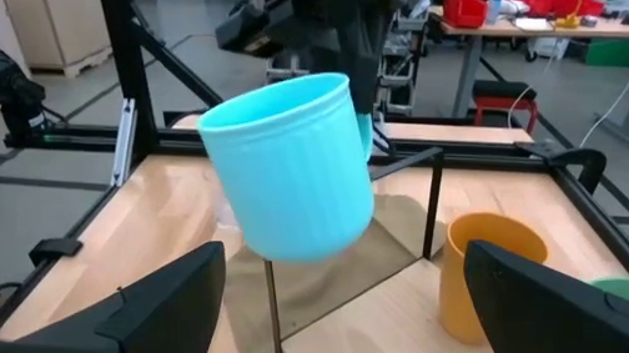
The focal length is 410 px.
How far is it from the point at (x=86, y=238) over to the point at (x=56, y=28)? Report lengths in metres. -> 3.497
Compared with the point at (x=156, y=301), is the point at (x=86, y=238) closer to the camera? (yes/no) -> no
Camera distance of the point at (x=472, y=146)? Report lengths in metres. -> 0.729
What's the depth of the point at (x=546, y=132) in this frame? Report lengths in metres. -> 2.573
